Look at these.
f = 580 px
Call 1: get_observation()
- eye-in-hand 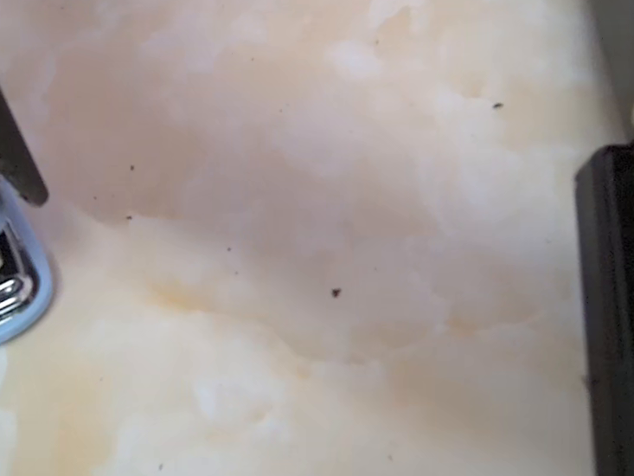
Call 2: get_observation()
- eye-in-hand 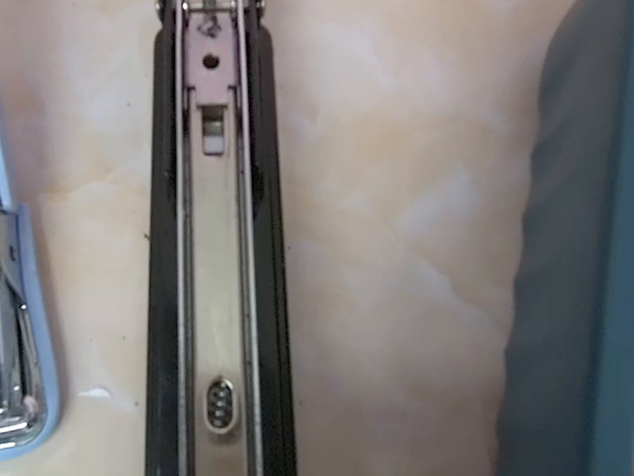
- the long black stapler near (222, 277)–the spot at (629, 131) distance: 7 cm.
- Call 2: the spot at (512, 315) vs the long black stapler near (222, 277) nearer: The long black stapler near (222, 277).
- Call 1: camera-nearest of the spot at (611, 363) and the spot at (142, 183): The spot at (611, 363).
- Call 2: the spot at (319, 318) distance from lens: 15 cm.
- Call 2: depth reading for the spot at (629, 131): 9 cm.
